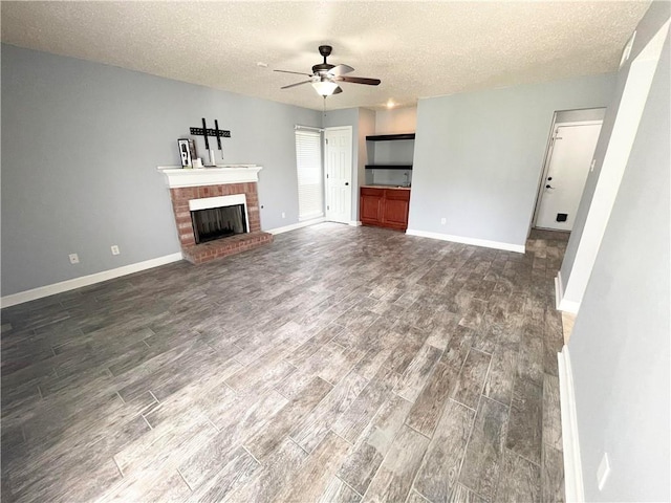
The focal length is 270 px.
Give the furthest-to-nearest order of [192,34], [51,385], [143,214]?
[143,214] > [192,34] > [51,385]

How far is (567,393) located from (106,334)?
11.6 ft

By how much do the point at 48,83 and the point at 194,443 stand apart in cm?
380

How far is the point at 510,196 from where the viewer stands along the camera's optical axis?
14.0ft

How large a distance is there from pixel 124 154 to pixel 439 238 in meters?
5.09

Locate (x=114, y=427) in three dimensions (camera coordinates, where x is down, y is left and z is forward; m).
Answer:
(1.02, 1.28, 1.54)

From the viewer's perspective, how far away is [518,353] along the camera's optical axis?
2.09 m

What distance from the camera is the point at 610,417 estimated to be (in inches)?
41.7

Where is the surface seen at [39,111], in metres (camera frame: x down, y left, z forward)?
(-1.45, 3.06, 2.74)

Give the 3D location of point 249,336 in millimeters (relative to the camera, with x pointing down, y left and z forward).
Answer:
(746, 755, 2318)

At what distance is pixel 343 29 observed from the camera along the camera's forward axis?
7.52ft

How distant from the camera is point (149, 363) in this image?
2.02 meters

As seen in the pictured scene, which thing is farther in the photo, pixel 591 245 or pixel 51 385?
pixel 591 245

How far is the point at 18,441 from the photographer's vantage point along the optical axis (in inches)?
57.1

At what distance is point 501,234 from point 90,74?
19.7 feet

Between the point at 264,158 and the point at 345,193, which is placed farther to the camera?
the point at 345,193

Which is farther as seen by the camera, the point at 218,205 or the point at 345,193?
the point at 345,193

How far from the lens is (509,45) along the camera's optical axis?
2.55 meters

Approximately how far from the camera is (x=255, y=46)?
8.57 ft

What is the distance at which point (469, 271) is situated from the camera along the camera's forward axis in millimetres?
3625

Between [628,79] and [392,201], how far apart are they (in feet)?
12.2

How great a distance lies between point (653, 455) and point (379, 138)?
5.85 m

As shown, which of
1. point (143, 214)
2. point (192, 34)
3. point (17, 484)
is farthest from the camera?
point (143, 214)
